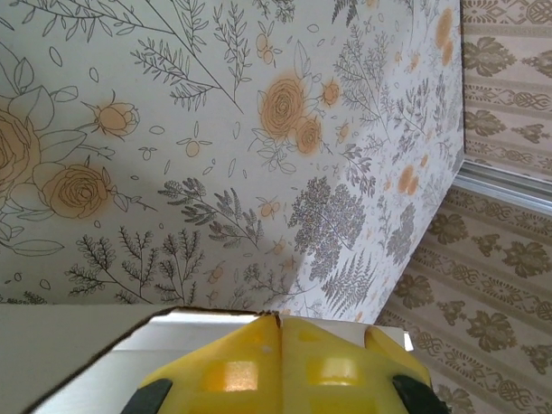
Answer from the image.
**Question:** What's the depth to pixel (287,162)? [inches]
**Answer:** Maybe 10.8 in.

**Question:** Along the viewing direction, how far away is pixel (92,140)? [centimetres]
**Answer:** I'd estimate 16.2 cm.

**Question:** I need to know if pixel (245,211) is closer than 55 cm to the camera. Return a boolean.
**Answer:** true

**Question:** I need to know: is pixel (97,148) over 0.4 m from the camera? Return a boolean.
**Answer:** false

